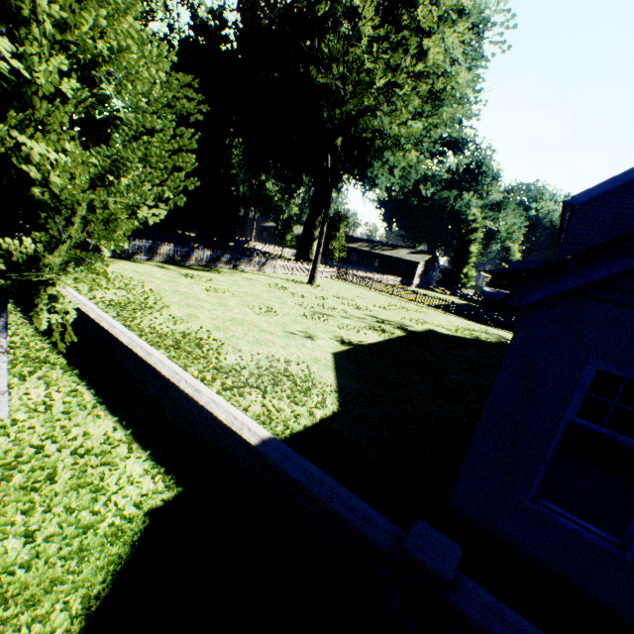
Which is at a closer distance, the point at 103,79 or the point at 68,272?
the point at 68,272

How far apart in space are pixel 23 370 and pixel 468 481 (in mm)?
7683

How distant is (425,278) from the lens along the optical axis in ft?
191

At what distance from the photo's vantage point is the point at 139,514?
360cm

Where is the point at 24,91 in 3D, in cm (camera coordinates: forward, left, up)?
(340, 314, 241)

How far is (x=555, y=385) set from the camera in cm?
389

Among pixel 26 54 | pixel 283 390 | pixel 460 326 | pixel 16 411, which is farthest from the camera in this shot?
pixel 460 326

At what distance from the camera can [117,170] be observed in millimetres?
4090

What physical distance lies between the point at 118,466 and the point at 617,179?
15.4 meters

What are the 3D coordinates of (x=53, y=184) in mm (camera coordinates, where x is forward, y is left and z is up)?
(3453, 2865, 1441)

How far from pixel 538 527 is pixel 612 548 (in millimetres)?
701

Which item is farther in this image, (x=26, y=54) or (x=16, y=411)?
(x=16, y=411)

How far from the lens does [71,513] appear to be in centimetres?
343

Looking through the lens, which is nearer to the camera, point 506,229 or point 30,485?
point 30,485

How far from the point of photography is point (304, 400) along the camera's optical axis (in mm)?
7133

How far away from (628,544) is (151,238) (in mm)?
32910

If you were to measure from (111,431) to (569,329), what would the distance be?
642cm

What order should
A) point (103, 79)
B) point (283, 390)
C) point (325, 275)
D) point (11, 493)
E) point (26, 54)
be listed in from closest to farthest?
point (26, 54)
point (11, 493)
point (103, 79)
point (283, 390)
point (325, 275)

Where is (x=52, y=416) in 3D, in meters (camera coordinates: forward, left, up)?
(4.77, 3.99, -1.50)

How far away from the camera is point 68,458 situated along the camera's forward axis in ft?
13.7

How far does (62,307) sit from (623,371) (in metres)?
6.39

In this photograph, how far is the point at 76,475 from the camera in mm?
3934

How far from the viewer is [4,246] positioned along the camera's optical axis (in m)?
3.30
